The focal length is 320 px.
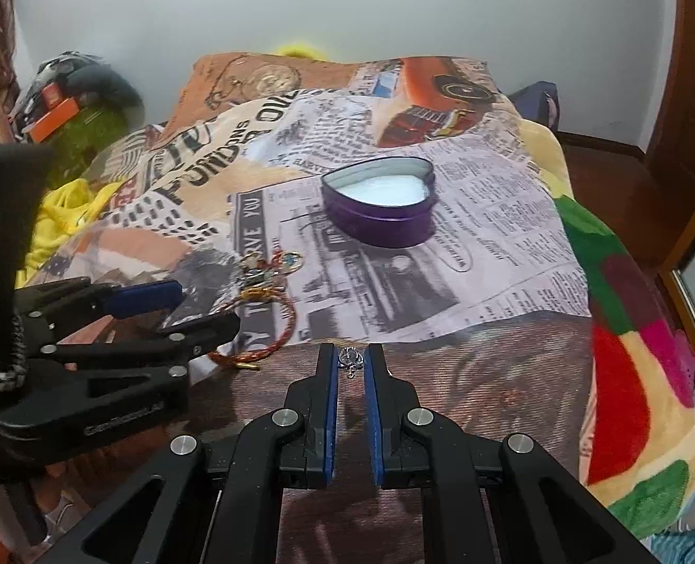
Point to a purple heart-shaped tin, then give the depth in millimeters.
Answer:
[382,224], 229 millimeters

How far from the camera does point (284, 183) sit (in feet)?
1.104

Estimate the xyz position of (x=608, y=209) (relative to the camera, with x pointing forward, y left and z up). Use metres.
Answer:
(1.107, -1.199, 0.321)

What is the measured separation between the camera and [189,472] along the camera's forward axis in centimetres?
5.3

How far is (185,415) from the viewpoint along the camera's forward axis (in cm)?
14.8

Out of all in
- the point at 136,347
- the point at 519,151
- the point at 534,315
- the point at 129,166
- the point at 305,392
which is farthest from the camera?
the point at 129,166

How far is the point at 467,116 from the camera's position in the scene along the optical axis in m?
0.426

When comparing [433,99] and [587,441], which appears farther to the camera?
[433,99]

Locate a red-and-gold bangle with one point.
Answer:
[288,327]

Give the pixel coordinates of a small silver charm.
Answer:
(351, 361)

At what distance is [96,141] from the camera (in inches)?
45.47

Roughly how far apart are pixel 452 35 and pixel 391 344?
4.981 ft

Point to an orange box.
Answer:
(56,111)

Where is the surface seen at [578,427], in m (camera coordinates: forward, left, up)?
(0.131, -0.126, -0.080)

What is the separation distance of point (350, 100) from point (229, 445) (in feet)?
1.510

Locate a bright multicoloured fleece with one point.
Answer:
(634, 348)

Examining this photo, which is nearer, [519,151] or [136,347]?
[136,347]

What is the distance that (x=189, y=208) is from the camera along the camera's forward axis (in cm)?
28.8

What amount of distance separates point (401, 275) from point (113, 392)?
180 mm

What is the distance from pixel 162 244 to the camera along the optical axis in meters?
0.236

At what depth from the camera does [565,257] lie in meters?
0.212

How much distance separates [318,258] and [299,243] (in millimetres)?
29
